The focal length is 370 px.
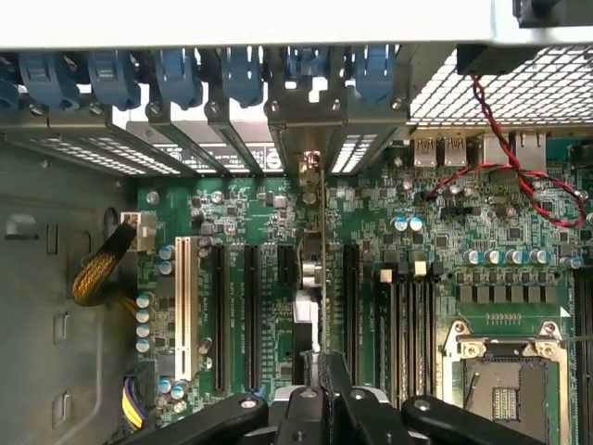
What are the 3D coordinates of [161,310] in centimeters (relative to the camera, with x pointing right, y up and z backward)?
(-8.6, -5.3, -23.2)

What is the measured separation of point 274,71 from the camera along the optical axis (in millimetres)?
121

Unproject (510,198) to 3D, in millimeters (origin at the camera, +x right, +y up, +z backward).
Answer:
(136, 18, -229)

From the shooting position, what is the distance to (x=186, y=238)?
0.22 meters

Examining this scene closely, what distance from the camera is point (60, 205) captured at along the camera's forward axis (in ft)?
0.57

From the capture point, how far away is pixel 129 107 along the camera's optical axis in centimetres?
12.0

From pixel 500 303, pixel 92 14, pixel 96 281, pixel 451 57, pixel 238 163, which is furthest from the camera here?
pixel 500 303

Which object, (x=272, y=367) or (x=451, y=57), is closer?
(x=451, y=57)

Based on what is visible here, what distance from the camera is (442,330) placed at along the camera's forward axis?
0.748 ft

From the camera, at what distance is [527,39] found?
0.267ft

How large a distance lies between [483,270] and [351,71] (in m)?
0.17

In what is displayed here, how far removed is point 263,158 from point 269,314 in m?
0.10

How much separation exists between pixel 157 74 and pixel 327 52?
0.171 ft

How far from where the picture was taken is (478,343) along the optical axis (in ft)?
0.73

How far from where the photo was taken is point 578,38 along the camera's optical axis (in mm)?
81

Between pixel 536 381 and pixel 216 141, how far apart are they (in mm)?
236

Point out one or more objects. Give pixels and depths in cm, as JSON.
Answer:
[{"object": "cpu socket", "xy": [504, 389], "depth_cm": 22.5}, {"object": "gpu", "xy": [315, 269], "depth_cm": 17.0}, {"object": "motherboard", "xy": [444, 251], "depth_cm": 23.0}]

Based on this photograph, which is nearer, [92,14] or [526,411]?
[92,14]
